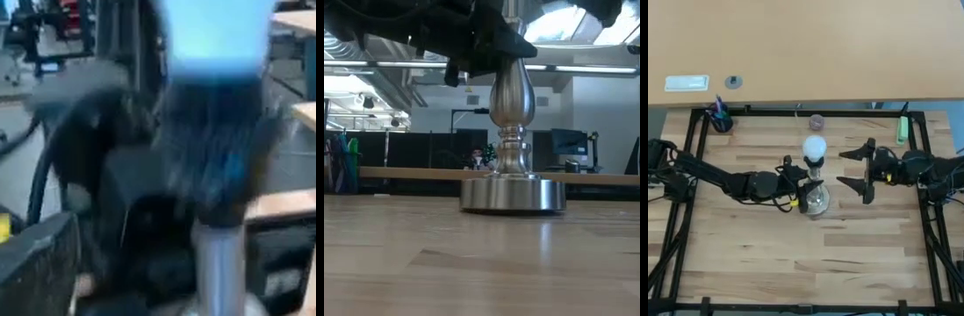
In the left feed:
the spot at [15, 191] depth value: 2794 millimetres
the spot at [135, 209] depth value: 229 millimetres
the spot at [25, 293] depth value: 79 millimetres
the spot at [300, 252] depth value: 276 millimetres
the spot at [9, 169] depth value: 3151 millimetres
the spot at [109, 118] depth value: 273 millimetres
